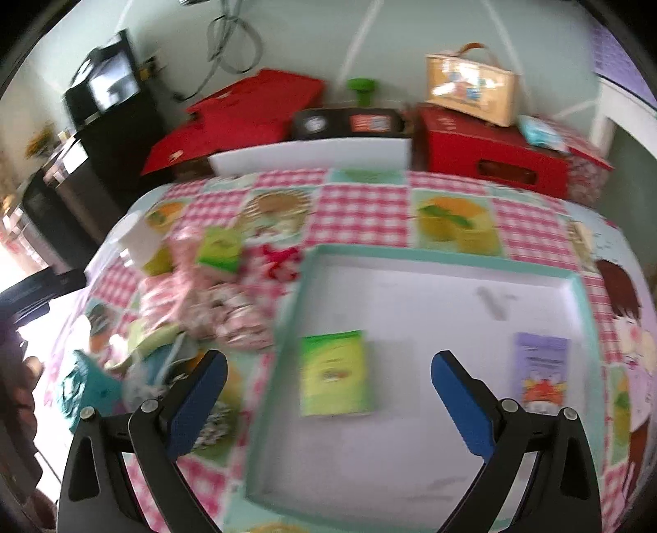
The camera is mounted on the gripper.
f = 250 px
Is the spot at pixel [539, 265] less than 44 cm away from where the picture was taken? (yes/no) Yes.
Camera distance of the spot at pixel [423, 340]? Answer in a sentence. The distance between the lens and the spot at pixel [423, 340] is 19.7 cm.
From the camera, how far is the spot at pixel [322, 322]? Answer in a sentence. Relative to the camera, the spot at pixel [322, 322] sits at a depth of 22.2 cm.
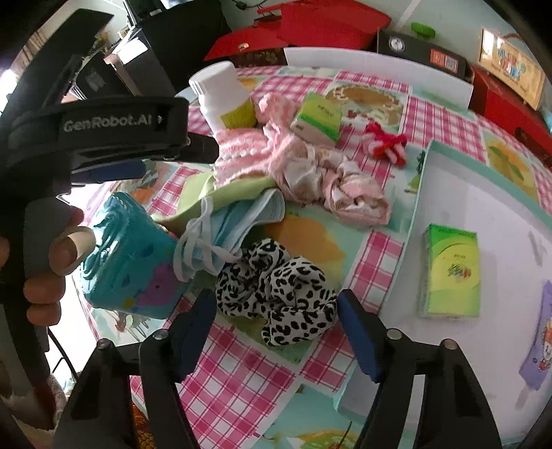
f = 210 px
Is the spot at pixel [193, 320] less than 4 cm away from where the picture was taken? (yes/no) No.
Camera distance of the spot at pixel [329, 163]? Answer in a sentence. The distance between the lens and the spot at pixel [329, 163] is 16.1 cm.
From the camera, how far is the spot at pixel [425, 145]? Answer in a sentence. Relative to the camera, the spot at pixel [425, 145] sits at a depth of 17.6 cm.
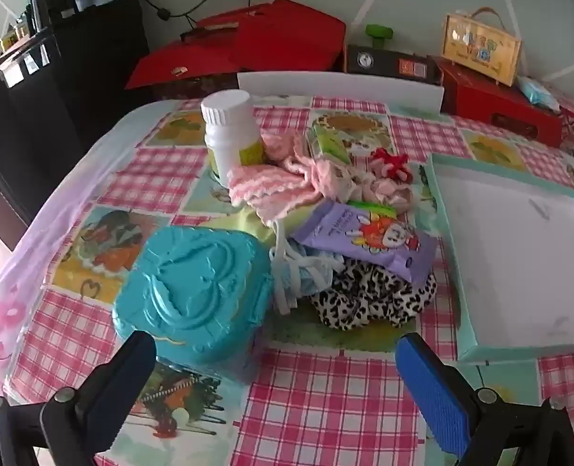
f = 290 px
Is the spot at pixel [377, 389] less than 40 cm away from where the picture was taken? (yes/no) Yes.
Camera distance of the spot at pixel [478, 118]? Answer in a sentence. The distance between the lens and the spot at pixel [478, 118] is 48.0 cm.
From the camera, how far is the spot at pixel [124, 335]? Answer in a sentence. Relative to the camera, the spot at pixel [124, 335] sits at a depth of 12.7 cm.
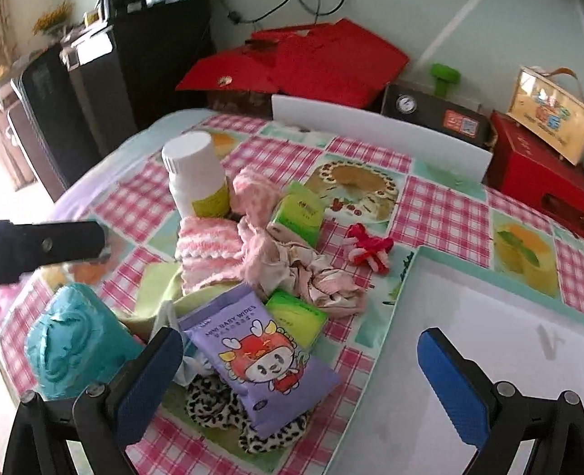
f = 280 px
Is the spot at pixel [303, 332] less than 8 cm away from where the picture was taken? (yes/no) No.
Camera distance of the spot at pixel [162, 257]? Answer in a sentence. The distance between the lens and the spot at pixel [162, 257] is 27.5 cm.
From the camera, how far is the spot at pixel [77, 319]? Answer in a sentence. Relative to the camera, the spot at pixel [77, 319] sits at a depth of 13.2 cm.
